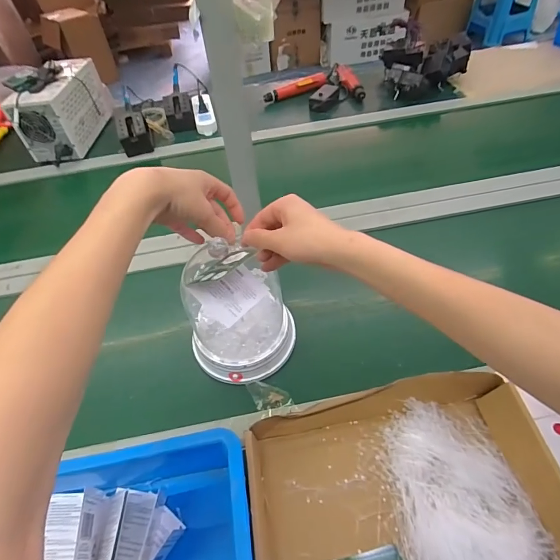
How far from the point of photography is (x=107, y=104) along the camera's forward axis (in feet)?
3.389

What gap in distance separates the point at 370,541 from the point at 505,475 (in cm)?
16.3

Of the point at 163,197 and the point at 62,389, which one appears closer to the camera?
the point at 62,389

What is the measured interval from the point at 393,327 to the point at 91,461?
421 millimetres

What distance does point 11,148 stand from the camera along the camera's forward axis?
999 millimetres

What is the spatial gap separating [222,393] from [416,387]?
0.314 m

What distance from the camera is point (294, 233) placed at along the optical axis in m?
0.381

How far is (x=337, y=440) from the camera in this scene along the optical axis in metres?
0.443

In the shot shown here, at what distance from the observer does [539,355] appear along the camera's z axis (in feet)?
0.824

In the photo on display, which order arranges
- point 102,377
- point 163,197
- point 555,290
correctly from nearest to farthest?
point 163,197 → point 102,377 → point 555,290

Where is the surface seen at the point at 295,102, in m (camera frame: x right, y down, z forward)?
(0.047, -0.523, 1.082)

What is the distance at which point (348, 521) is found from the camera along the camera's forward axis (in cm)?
39.2

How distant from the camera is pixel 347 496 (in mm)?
406

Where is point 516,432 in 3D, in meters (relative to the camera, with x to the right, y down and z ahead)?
(0.258, 0.167, 0.400)

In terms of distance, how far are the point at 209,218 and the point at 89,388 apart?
355 millimetres

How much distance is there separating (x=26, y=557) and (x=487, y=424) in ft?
1.490

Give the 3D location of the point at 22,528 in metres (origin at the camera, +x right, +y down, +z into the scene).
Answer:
(-0.118, 0.114, 0.168)

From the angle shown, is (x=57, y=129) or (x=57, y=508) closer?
(x=57, y=508)

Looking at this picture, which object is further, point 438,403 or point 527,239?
point 527,239

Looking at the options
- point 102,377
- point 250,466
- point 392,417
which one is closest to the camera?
point 250,466

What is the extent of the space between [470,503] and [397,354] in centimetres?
21.4

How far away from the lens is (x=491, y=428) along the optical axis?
43.1 cm

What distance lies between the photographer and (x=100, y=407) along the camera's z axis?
0.564 meters
